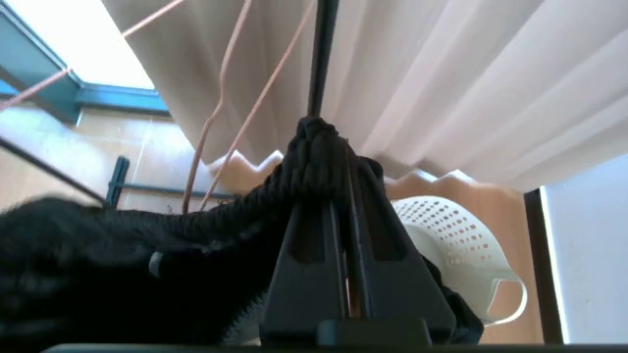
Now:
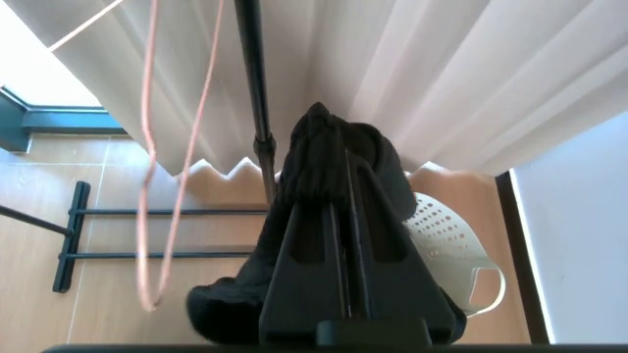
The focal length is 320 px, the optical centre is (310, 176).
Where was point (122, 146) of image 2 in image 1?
[162, 128]
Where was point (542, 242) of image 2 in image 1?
[568, 263]
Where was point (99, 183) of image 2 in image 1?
[138, 160]
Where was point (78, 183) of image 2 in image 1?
[119, 158]
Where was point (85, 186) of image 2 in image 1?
[125, 162]
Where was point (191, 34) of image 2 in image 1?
[247, 24]
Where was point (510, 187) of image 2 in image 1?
[539, 205]
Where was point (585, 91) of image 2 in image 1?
out of view
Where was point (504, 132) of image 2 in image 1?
[539, 147]
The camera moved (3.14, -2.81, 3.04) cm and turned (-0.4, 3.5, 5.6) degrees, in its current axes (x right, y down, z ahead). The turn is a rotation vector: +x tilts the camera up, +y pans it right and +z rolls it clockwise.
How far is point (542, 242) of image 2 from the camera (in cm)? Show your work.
In image 1: (568, 263)
Lens distortion: small
With the camera's turn undone = (568, 263) rotated by (0.4, -3.5, -5.6) degrees = (544, 233)
Disparity in y = 233 - 242 = -9 px, too small to triangulate
Depth by eye ≈ 118.8 cm
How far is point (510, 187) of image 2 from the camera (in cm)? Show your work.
In image 1: (539, 205)
Lens distortion: small
With the camera's turn undone = (539, 205) rotated by (0.4, -3.5, -5.6) degrees = (512, 181)
Disparity in y = 181 - 187 = -6 px, too small to triangulate
Depth by eye ≈ 133.4 cm
